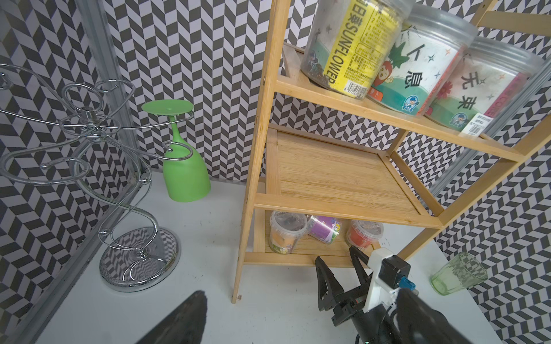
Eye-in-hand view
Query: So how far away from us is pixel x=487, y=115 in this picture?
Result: Pixel x=487, y=115 sits about 8.6 in away.
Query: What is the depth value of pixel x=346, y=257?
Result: Looks like 16.1 in.
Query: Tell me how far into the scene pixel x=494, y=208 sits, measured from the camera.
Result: It's about 26.2 in away.
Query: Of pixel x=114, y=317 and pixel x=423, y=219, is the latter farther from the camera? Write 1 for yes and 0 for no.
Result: 0
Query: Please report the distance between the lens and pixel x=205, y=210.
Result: Close to 23.6 in.
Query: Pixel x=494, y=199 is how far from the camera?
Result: About 26.4 in from the camera.
